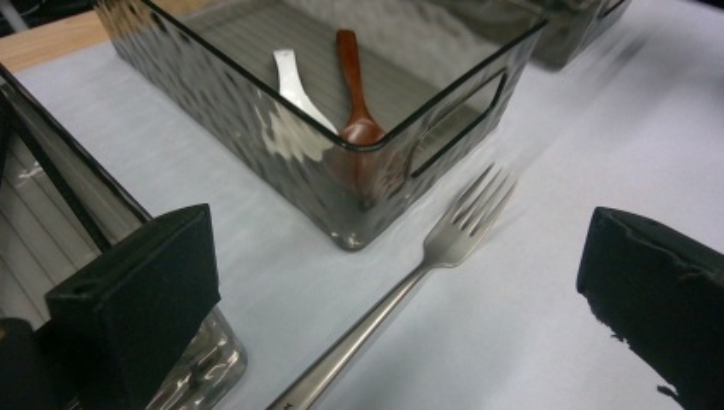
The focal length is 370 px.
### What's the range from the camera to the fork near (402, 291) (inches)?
7.1 inches.

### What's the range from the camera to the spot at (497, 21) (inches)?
8.7 inches.

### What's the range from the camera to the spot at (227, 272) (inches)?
7.2 inches.

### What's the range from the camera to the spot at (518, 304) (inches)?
7.1 inches.

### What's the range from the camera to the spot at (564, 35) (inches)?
11.1 inches.

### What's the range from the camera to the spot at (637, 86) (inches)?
11.8 inches.

